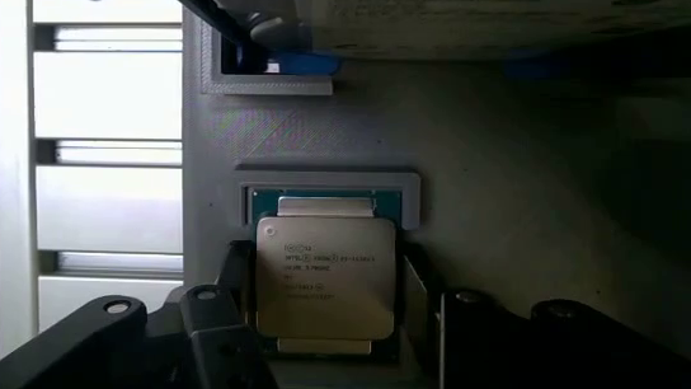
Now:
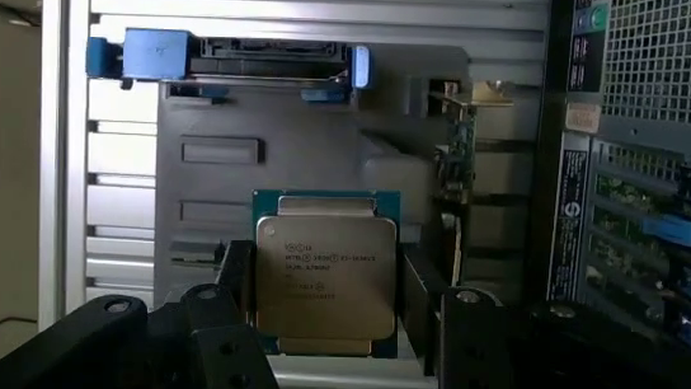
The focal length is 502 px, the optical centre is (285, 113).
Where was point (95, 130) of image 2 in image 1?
[52, 159]
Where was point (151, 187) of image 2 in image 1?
[174, 277]
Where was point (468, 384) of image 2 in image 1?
on the gripper
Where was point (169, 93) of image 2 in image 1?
[219, 67]
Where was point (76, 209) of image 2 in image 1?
[18, 326]
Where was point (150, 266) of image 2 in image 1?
out of view
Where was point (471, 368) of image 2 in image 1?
on the gripper
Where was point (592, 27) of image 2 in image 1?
out of view
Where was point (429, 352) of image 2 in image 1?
on the gripper
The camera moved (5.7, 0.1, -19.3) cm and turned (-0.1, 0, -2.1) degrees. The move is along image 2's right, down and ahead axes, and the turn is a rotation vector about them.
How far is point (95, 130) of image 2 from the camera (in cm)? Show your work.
In image 1: (52, 159)
Lens distortion: small
Without the rotation = (52, 159) rotated by (0.1, 0, 2.1) degrees = (51, 150)
Shift in x = 51 − 95 = -44 px
Pixels from centre = 51 − 285 = -234 px
Depth = (focal length × move right − pixels from centre × move ahead) ÷ shift = (502 × 5.7 − (-234) × (-19.3)) ÷ (-44) = (2861.4 − 4516.2) ÷ (-44) = -1654.8 ÷ (-44) = 37.6 cm
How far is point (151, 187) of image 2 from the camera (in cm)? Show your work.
In image 1: (174, 277)
Lens distortion: small
Without the rotation = (174, 277) rotated by (0.1, 0, 2.1) degrees = (168, 272)
Shift in y = 272 − 187 = 85 px
Pixels from centre = 272 − 113 = 159 px
Depth = (focal length × move down − pixels from centre × move ahead) ÷ shift = (502 × 0.1 − 159 × (-19.3)) ÷ 85 = (50.2 − (-3068.7)) ÷ 85 = 3118.9 ÷ 85 = 36.7 cm
